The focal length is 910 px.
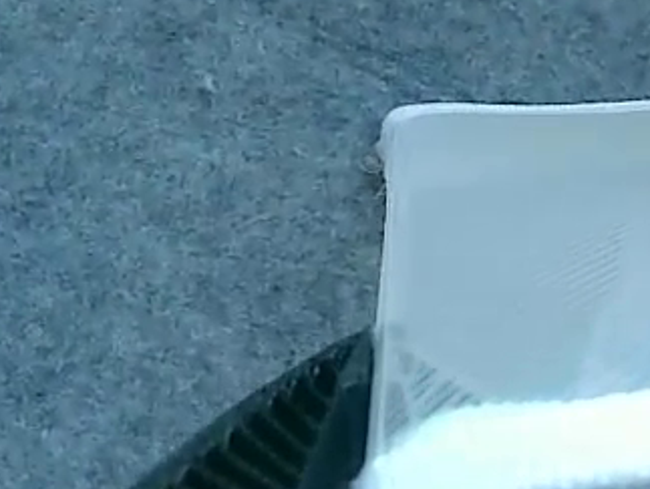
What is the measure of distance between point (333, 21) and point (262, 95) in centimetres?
3.3

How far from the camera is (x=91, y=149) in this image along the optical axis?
11.21 inches

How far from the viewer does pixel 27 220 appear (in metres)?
0.283

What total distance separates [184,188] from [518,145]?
10.2 centimetres

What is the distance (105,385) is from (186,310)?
0.102 ft

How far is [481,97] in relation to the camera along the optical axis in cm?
27.8

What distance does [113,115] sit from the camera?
0.939 feet

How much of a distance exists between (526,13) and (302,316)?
0.118 metres

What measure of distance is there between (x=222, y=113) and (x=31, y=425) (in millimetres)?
107

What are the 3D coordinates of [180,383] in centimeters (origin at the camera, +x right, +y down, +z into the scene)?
(-4.2, 4.0, 27.1)

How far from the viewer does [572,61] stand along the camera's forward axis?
0.278m

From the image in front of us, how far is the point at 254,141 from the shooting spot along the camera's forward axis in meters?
0.281

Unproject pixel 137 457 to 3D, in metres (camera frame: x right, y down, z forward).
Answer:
(-0.053, 0.061, 0.268)

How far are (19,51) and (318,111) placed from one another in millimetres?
96

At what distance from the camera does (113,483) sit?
0.268 m

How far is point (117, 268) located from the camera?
0.278 metres

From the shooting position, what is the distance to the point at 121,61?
0.948 ft

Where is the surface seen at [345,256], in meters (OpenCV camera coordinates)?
(0.006, 0.004, 0.273)
